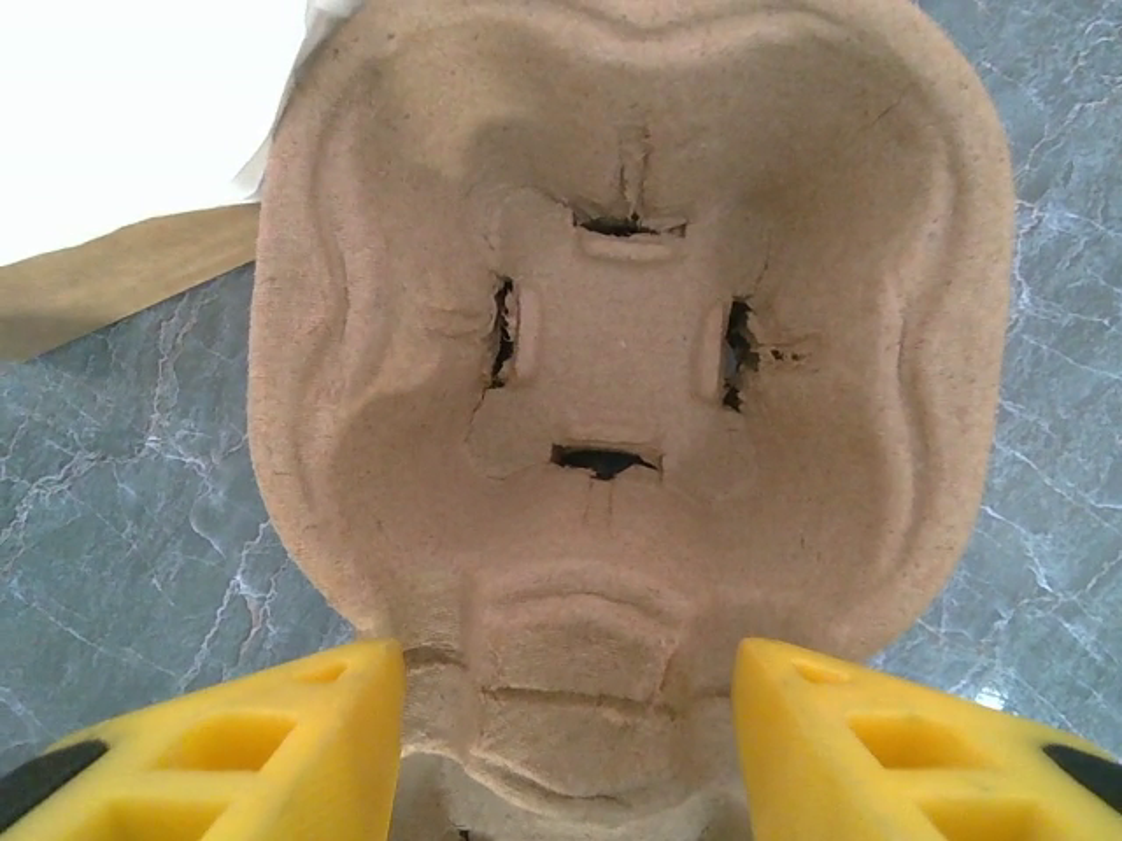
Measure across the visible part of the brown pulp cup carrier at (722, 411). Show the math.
Actual size ≈ 10.4 cm
Endpoints: (249, 411), (993, 411)
Apparent size = 993 − 249 = 744 px
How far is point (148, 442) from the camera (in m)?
0.179
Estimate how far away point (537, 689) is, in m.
0.096
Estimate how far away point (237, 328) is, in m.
0.179
